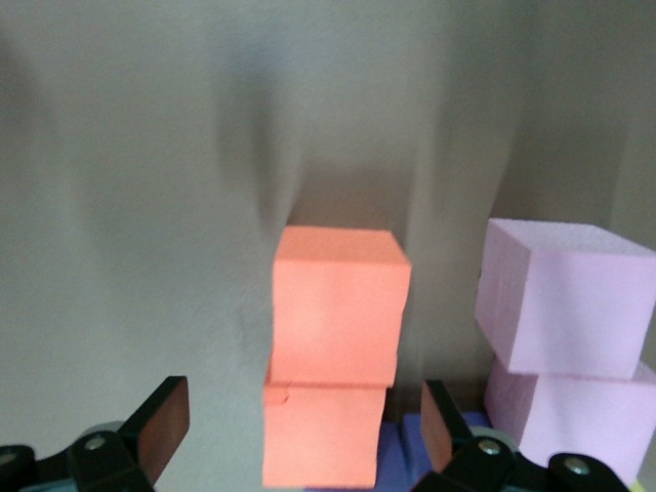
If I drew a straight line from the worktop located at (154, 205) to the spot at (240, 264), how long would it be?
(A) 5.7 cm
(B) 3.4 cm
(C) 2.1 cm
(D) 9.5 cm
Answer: (A) 5.7 cm
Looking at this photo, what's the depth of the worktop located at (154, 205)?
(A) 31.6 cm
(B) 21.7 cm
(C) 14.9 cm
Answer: (B) 21.7 cm
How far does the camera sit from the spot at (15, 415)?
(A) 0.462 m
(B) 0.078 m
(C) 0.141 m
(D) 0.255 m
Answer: (D) 0.255 m
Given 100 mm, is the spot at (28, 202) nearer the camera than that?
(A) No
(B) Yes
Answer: (A) No
